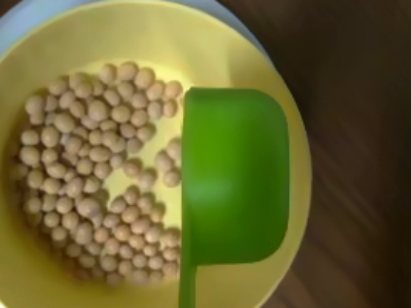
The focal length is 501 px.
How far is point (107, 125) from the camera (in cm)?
19.1
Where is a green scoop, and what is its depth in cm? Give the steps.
Position in the image: (231, 173)
Edge pixels: (182, 234), (283, 237)
Apparent span = √((283 - 182)² + (237 - 234)²) = 101 px
Physical span ≈ 2.3 cm
Depth = focal length × physical span / apparent span = 501 × 2.3 / 101 = 11.4 cm
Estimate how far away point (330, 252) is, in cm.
27.9
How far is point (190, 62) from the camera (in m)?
0.185
